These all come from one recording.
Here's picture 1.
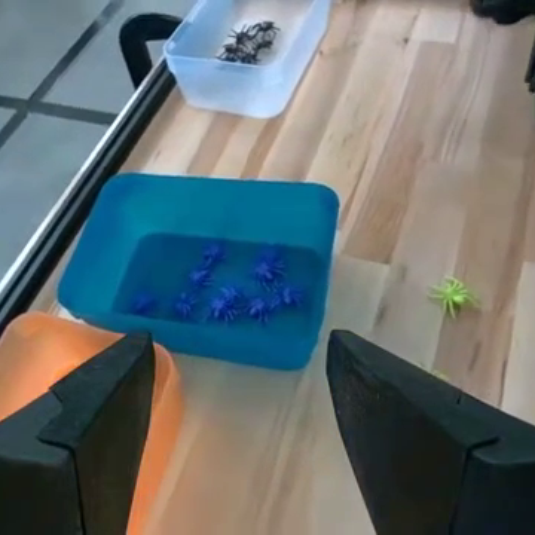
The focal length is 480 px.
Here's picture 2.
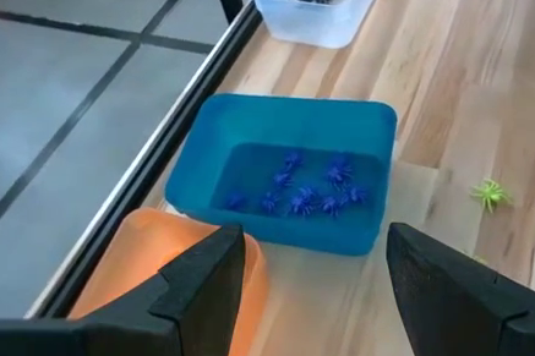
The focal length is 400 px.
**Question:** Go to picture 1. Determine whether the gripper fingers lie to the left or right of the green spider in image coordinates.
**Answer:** Left

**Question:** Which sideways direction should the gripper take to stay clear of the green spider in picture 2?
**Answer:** Left

